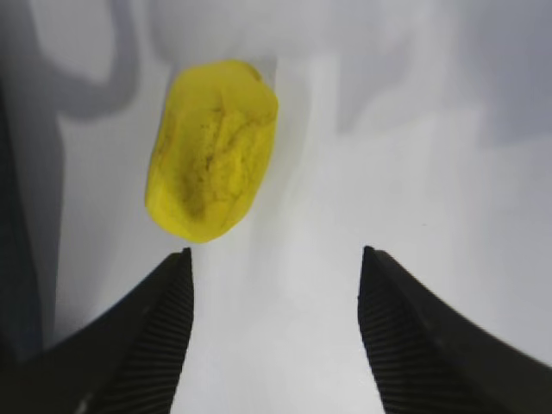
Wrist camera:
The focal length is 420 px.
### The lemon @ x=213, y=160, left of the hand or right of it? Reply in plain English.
Confirmed: left.

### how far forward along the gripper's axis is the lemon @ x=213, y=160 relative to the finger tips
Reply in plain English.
I'd say 2.8 centimeters.

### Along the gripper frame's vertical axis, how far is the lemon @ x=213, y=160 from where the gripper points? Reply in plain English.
The gripper should go 2.6 centimeters up.

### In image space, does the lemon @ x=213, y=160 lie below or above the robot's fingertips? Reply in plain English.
The lemon @ x=213, y=160 appears above the robot's fingertips in the shot.

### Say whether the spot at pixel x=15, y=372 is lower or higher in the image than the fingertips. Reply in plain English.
In the image, the spot at pixel x=15, y=372 appears lower than the fingertips.

